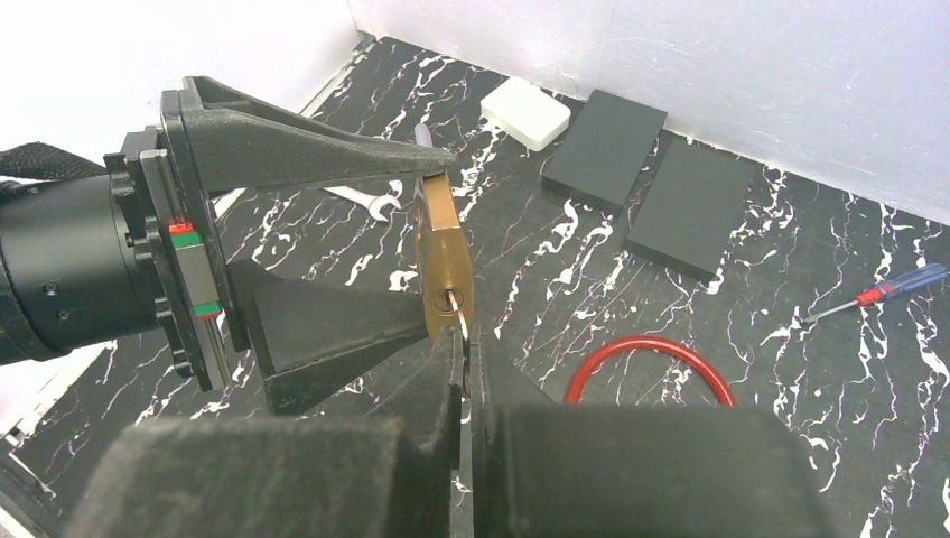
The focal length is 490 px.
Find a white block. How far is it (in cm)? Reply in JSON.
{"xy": [519, 107], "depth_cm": 63.7}
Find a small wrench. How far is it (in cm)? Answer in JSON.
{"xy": [374, 202], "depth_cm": 60.4}
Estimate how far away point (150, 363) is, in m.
0.532
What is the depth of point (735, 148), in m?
0.603
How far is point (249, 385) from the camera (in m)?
0.513
